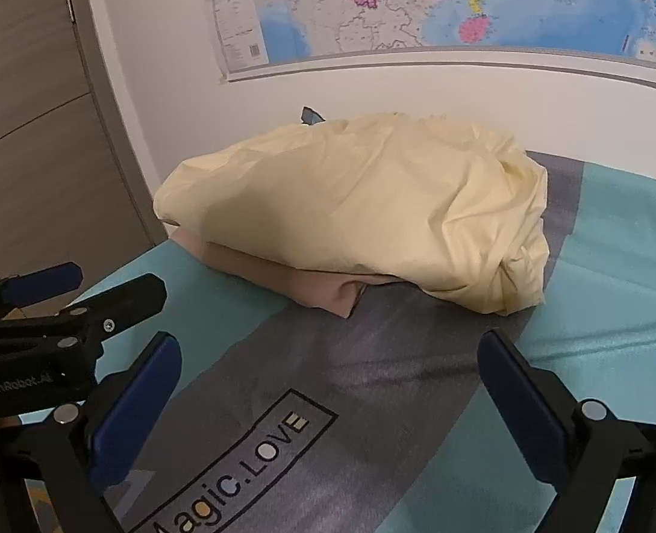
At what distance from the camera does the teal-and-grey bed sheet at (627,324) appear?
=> roughly 0.212 metres
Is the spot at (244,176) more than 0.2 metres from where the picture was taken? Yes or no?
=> yes
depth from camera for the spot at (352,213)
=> roughly 0.264 metres
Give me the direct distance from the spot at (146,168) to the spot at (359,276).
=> roughly 1.315 metres
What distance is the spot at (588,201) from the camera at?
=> roughly 0.333 metres
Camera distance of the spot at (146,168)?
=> roughly 1.298 metres
